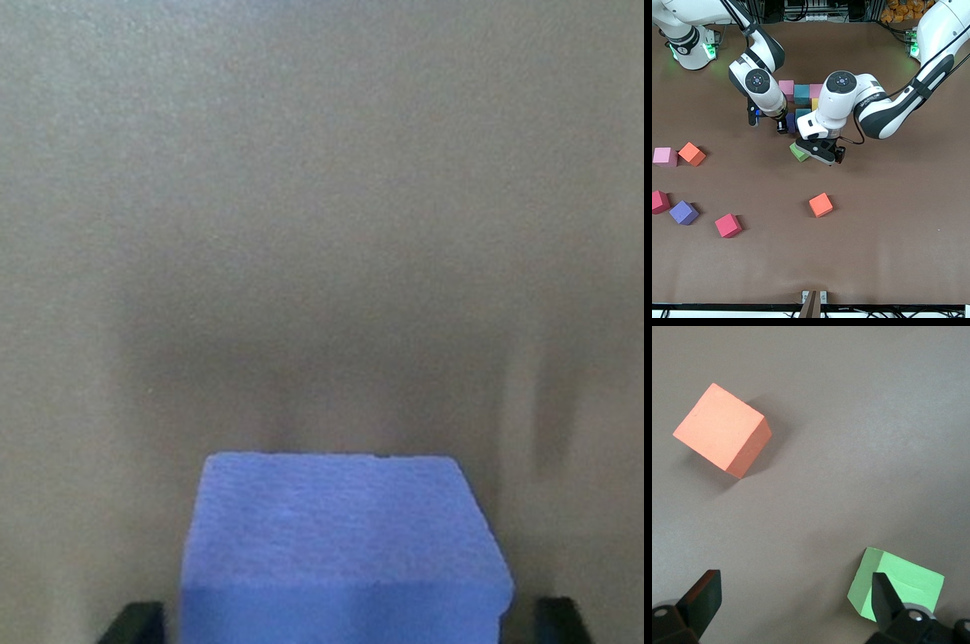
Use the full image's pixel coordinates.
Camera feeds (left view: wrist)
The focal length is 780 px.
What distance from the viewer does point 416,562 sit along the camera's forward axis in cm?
13.1

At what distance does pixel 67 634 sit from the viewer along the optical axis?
189mm

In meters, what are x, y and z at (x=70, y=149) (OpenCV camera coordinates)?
(-0.052, -0.036, 0.169)

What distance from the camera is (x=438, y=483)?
166 millimetres

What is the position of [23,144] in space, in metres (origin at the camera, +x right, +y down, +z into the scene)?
(-0.062, -0.037, 0.169)

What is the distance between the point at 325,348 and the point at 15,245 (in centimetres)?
7.0

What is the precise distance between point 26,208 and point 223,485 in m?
0.072

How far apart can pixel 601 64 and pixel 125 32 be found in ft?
0.340

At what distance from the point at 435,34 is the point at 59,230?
9.1 centimetres

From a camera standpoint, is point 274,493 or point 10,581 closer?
point 274,493

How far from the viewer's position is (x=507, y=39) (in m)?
0.169

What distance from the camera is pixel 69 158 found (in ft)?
0.557

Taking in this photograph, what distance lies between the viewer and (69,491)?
0.598 ft

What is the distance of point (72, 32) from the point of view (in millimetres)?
165

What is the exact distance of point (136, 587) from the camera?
18.7 cm
